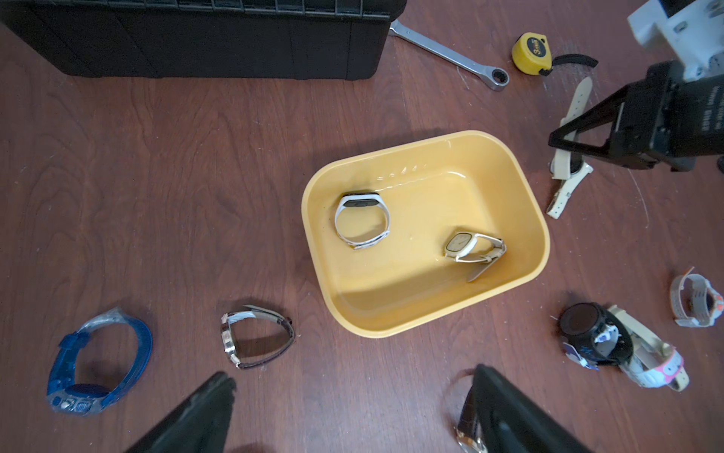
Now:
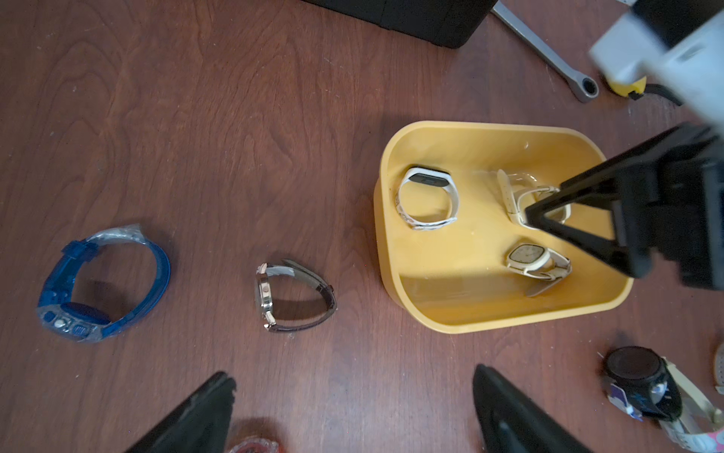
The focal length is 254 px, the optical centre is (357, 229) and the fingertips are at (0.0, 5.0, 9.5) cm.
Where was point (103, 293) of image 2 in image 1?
[100, 370]
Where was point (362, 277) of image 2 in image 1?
[318, 302]
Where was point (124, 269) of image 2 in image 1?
[114, 346]
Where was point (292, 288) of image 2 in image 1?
[258, 326]
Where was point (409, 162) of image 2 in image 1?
[340, 191]
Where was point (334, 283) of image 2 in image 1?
[293, 313]
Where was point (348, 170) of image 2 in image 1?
[290, 212]
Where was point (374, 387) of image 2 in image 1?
[344, 395]
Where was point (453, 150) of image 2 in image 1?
[374, 173]
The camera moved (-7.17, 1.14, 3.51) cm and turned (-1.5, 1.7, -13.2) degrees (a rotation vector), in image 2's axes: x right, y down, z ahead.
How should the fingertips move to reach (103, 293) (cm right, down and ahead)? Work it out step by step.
In image 1: (100, 370)
Lens distortion: small
Corrected for the turn = (100, 370) rotated by (1.5, -1.7, 13.2) degrees = (62, 302)
Shift in x = 62 - 103 = -41 px
Pixels from centre = 62 - 357 = -295 px
Depth = (focal length * move right - pixels from centre * move ahead) / shift = (254 * (-7.17) - (-295) * 3.51) / (-41) = (-1821.18 - (-1035.45)) / (-41) = -785.73 / (-41) = 19.2 cm
Right of the camera: about -19.4 cm
Down from the camera: about 4.5 cm
Offset = (right, down, depth) - fingertips = (-19.4, 4.5, 19.2) - (0.0, 5.0, 9.5) = (-19.4, -0.5, 9.7) cm
Between the fingers? no
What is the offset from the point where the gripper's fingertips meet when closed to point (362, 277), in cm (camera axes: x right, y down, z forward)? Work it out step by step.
In image 1: (318, 302)
Lens distortion: small
Corrected for the turn = (318, 302) rotated by (1.5, -1.7, 13.2) degrees = (296, 284)
Shift in x = 296 - 362 = -66 px
Pixels from centre = 296 - 357 = -61 px
Depth = (focal length * move right - pixels from centre * move ahead) / shift = (254 * (-7.17) - (-61) * 3.51) / (-66) = (-1821.18 - (-214.11)) / (-66) = -1607.07 / (-66) = 24.3 cm
Right of the camera: about 0.4 cm
Down from the camera: about 4.3 cm
Offset = (right, down, depth) - fingertips = (0.4, 4.3, 24.3) - (0.0, 5.0, 9.5) = (0.4, -0.7, 14.8) cm
Between the fingers? no
